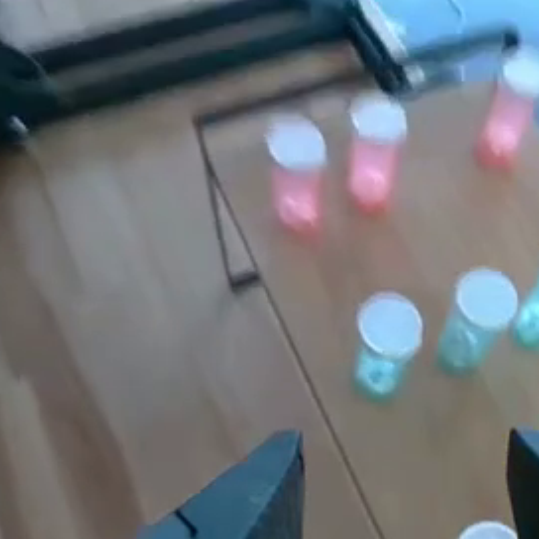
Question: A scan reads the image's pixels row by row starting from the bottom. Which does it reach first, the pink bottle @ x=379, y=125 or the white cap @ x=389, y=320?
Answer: the white cap

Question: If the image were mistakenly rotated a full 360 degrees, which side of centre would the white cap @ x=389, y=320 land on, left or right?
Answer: right

